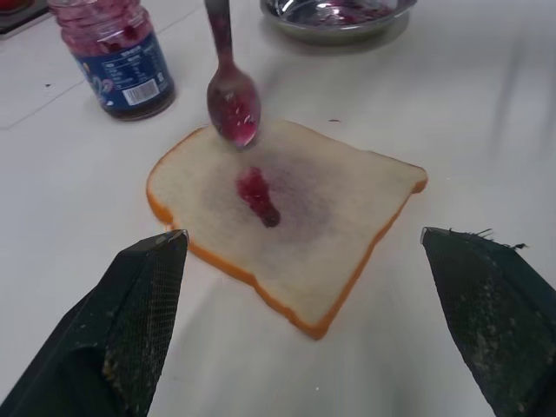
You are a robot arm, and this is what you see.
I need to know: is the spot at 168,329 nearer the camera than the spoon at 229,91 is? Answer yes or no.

yes

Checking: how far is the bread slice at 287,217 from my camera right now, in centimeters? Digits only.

18.3

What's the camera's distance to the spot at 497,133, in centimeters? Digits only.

21.6

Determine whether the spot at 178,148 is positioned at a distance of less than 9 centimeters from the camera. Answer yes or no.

no

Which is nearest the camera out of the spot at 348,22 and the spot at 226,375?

spot at 226,375

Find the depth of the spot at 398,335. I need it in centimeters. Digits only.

14.7

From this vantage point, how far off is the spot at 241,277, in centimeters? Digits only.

16.8

